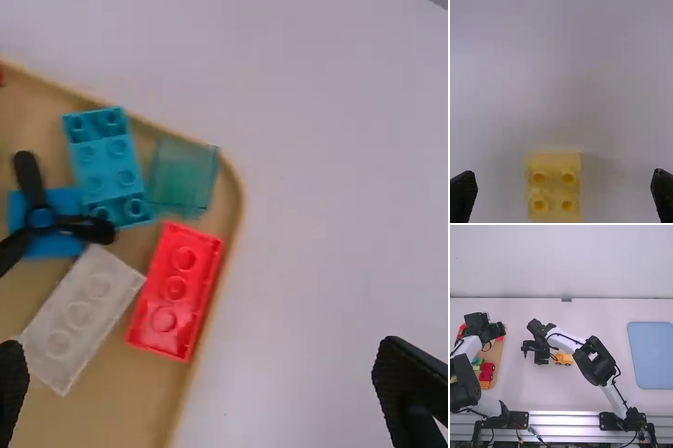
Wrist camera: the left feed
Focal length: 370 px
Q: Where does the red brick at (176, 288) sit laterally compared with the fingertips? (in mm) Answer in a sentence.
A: The lateral offset of the red brick at (176, 288) from the gripper fingertips is 13 millimeters left.
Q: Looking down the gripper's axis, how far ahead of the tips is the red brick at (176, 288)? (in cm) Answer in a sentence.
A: Along the gripper's pointing direction, the red brick at (176, 288) lies ahead of the fingertips by 8.3 centimeters.
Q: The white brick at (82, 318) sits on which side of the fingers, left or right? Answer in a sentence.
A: With the gripper as reference, the white brick at (82, 318) sits to the left.
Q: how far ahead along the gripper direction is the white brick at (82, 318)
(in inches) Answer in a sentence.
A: Ignoring sideways offset, the white brick at (82, 318) is ahead of the fingertips along the gripper's axis by 2.6 inches.
